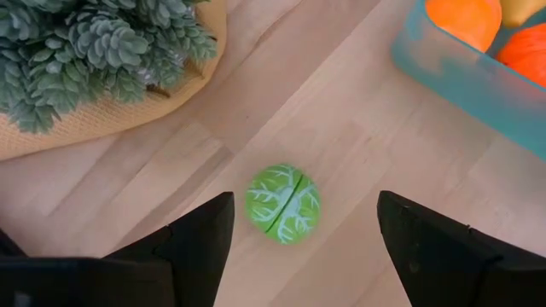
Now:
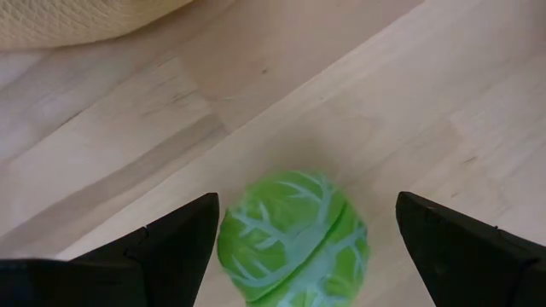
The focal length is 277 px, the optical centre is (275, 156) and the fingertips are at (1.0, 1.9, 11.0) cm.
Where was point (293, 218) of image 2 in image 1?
[277, 185]
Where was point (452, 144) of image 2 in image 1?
[357, 133]
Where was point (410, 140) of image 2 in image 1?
[334, 136]
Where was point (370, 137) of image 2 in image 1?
[313, 140]
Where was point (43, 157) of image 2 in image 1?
[131, 192]
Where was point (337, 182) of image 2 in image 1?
[299, 167]
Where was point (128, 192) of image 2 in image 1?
[184, 201]
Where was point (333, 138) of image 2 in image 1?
[293, 144]
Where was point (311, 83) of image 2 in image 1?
[274, 118]
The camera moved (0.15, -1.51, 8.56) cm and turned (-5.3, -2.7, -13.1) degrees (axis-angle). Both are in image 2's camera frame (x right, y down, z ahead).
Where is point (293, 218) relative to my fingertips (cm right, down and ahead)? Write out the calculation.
Match in image 1: (277, 185)
Lens distortion: small
Without the rotation = (277, 185) rotated by (5.3, 2.7, 13.1) degrees = (286, 161)
Parallax in y = 161 − 218 = -57 px
Pixels from centre = 161 − 156 = 5 px
Depth = (focal length × move down − pixels from centre × move ahead) / parallax = (277 × (-1.51) − 5 × 8.56) / (-57) = (-418.27 − 42.8) / (-57) = -461.07 / (-57) = 8.1 cm
Right of the camera = (x − centre x) × depth / focal length = (293 − 275) × 8.1 / 277 = 0.5 cm
Down from the camera = (y − centre y) × depth / focal length = (218 − 156) × 8.1 / 277 = 1.8 cm
From the fingertips = (right, down, depth) − fingertips = (0.5, 1.8, 8.1) − (1.0, 1.9, 11.0) = (-0.5, -0.1, -2.9) cm
Between the fingers? maybe
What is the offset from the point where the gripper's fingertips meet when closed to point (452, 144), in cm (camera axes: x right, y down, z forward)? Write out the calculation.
Match in image 1: (357, 133)
Lens distortion: small
Without the rotation = (357, 133) rotated by (5.3, 2.7, 13.1) degrees = (378, 128)
Parallax in x = 378 − 452 = -74 px
Pixels from centre = 378 − 275 = 103 px
Depth = (focal length × move right − pixels from centre × move ahead) / parallax = (277 × 0.15 − 103 × 8.56) / (-74) = (41.55 − 881.68) / (-74) = -840.13 / (-74) = 11.4 cm
Right of the camera = (x − centre x) × depth / focal length = (452 − 275) × 11.4 / 277 = 7.3 cm
Down from the camera = (y − centre y) × depth / focal length = (144 − 156) × 11.4 / 277 = -0.5 cm
From the fingertips = (right, down, depth) − fingertips = (7.3, -0.5, 11.4) − (1.0, 1.9, 11.0) = (6.3, -2.4, 0.4) cm
Between the fingers? no
